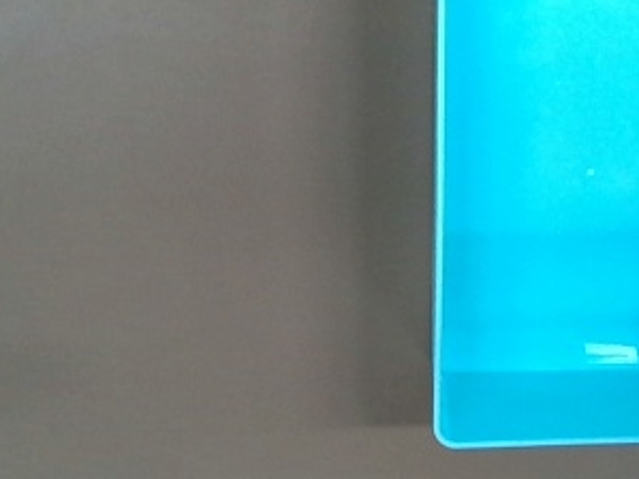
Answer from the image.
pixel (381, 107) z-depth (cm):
58.0
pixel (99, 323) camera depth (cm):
62.3
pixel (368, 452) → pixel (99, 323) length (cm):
22.6
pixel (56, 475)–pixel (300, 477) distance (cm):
18.8
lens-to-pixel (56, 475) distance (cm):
65.2
